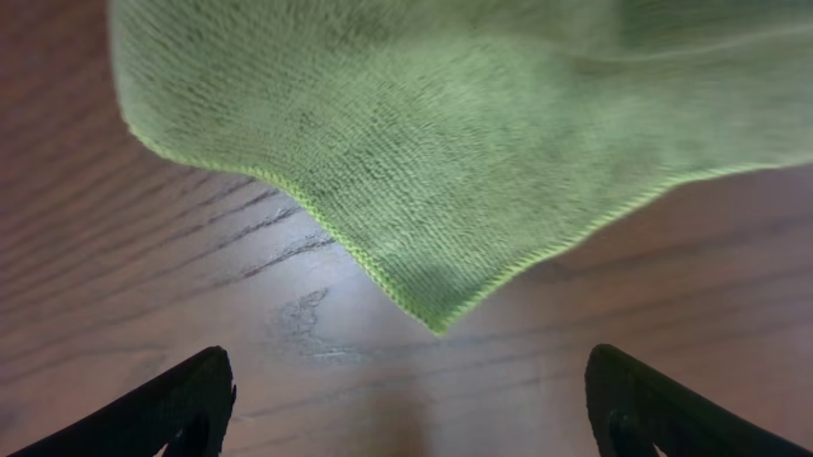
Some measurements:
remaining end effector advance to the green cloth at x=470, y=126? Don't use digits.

Five centimetres

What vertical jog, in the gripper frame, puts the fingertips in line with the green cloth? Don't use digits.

Up five centimetres

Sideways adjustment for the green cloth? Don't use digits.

Right two centimetres

